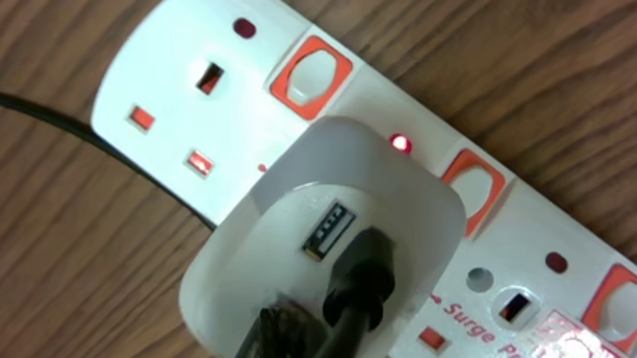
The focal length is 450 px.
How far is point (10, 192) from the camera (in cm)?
17.3
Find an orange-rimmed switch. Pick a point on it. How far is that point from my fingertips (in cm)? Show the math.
Where the fingertips would meet: pixel (298, 342), depth: about 9.5 cm
Orange-rimmed switch: pixel (314, 74), depth: about 12.8 cm
Ahead = object depth - fingertip depth = 12.8 - 9.5 = 3.3 cm
Right of the fingertips: about 0.4 cm
Down from the fingertips: about -6.4 cm
Straight-line distance = sqrt(ahead^2 + right^2 + down^2) = sqrt(3.3^2 + 0.4^2 + (-6.4)^2) = 7.2 cm
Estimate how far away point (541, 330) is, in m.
0.13
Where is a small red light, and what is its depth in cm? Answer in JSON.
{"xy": [243, 27], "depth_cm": 12.7}
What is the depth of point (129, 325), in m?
0.17
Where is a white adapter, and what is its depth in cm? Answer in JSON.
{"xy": [336, 188], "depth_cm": 9.6}
